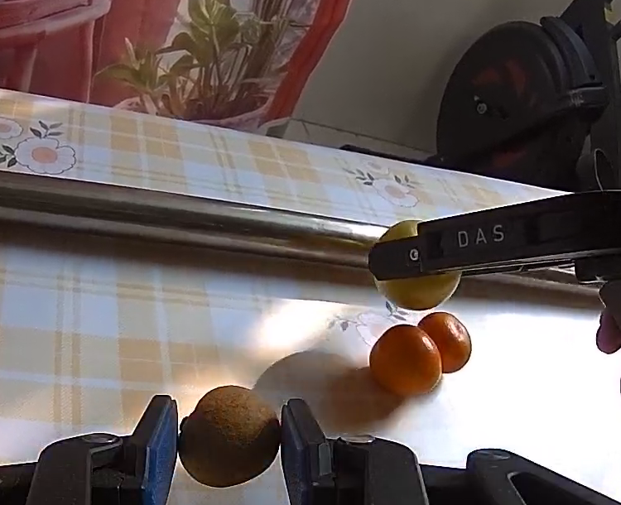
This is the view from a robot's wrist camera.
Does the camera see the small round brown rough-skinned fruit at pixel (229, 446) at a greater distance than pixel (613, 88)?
No
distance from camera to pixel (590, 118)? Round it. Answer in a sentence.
The image puts pixel (590, 118) at a depth of 45 inches.
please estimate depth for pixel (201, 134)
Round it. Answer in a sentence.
The camera sees pixel (201, 134) at a depth of 18 inches.
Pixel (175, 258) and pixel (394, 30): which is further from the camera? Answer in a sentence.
Given pixel (175, 258) and pixel (394, 30), the farther one from the lens is pixel (394, 30).
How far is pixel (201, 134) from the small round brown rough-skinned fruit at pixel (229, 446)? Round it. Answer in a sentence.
The vector from pixel (201, 134) to the small round brown rough-skinned fruit at pixel (229, 446) has a length of 13 inches.
